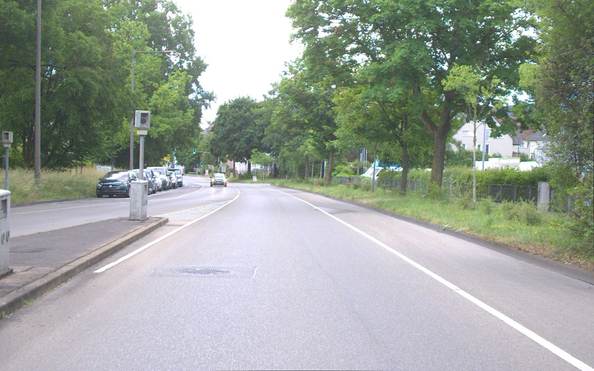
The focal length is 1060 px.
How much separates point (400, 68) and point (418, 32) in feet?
21.3

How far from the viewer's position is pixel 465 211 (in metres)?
30.0

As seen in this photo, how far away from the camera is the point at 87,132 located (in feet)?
220

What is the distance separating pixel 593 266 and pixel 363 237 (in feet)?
26.6

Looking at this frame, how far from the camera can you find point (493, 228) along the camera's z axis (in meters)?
22.5

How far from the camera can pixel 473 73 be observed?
104 feet

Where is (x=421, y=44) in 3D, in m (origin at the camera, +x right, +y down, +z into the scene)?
(4.52, -4.88, 37.91)

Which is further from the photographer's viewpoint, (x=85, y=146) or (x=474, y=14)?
(x=85, y=146)

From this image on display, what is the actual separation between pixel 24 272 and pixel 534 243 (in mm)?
9782

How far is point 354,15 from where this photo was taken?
45.7 m

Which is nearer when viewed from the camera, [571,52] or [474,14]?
[571,52]

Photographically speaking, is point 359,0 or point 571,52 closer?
point 571,52

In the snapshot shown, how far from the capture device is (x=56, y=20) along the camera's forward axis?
2068 inches

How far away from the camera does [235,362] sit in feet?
27.2

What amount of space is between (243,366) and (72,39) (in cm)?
5114

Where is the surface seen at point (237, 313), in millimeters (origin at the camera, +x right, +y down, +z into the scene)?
(-599, 1368, 11089)

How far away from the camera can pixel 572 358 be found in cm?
874

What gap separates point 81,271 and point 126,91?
54204 millimetres

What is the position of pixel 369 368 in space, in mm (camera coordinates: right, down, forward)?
(574, 1428, 8140)

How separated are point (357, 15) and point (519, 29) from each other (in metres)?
8.14

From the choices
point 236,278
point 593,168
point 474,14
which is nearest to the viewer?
point 236,278

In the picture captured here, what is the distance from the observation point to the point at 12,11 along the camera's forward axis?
48.3 meters

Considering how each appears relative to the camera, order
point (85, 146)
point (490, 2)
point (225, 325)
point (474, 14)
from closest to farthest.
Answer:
point (225, 325) → point (490, 2) → point (474, 14) → point (85, 146)
